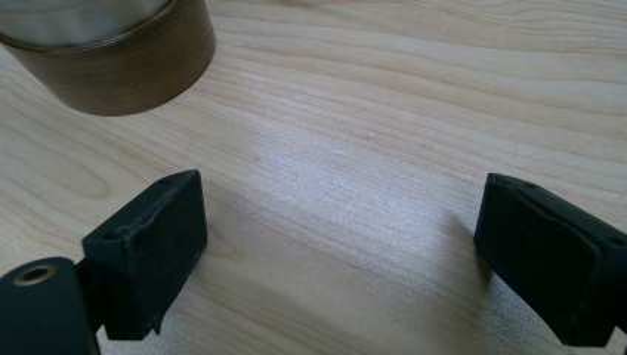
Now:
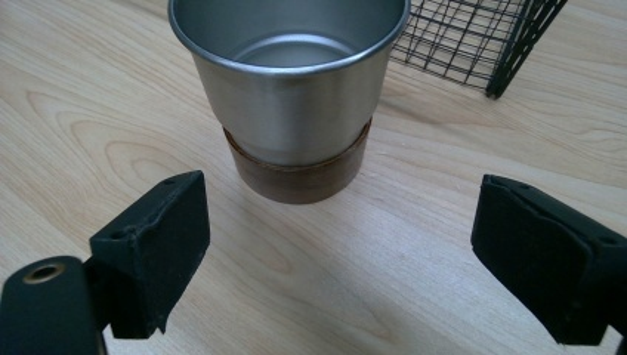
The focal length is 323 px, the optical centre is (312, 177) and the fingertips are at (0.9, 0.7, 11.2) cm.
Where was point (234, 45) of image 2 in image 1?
out of view
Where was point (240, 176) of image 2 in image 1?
[50, 92]
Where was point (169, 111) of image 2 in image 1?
out of view
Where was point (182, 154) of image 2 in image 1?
out of view
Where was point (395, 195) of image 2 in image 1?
[252, 90]
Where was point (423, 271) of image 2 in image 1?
[282, 171]
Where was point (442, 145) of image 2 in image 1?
[316, 28]
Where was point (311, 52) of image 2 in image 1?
out of view
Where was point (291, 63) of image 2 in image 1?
out of view
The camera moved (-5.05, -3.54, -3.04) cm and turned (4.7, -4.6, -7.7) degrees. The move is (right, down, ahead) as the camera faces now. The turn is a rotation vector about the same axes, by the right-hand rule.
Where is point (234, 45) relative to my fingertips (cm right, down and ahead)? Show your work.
In image 1: out of view, so can't triangulate
Depth ~ 14.5 cm
Right of the camera = (x - centre x) * depth / focal length = (234 - 312) * 14.5 / 323 = -3.5 cm
Down from the camera = (y - centre y) * depth / focal length = (45 - 177) * 14.5 / 323 = -5.9 cm
From the fingertips = (right, down, depth) - fingertips = (-3.5, -5.9, 14.5) - (0.9, 0.7, 11.2) = (-4.4, -6.6, 3.3) cm
Between the fingers? no
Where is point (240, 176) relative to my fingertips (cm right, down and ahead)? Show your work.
In image 1: (50, 92)
Lens distortion: small
Corrected for the turn = (50, 92) rotated by (-4.7, 4.6, 7.7) degrees = (106, 94)
Disparity in x = 106 - 240 = -134 px
Pixels from centre = 106 - 312 = -206 px
Depth = (focal length * move right - pixels from centre * move ahead) / disparity = (323 * (-5.05) - (-206) * (-3.04)) / (-134) = (-1631.15 - 626.24) / (-134) = -2257.39 / (-134) = 16.8 cm
Right of the camera = (x - centre x) * depth / focal length = (240 - 312) * 16.8 / 323 = -3.7 cm
Down from the camera = (y - centre y) * depth / focal length = (176 - 177) * 16.8 / 323 = -0.1 cm
From the fingertips = (right, down, depth) - fingertips = (-3.7, -0.1, 16.8) - (0.9, 0.7, 11.2) = (-4.6, -0.8, 5.6) cm
Between the fingers? no
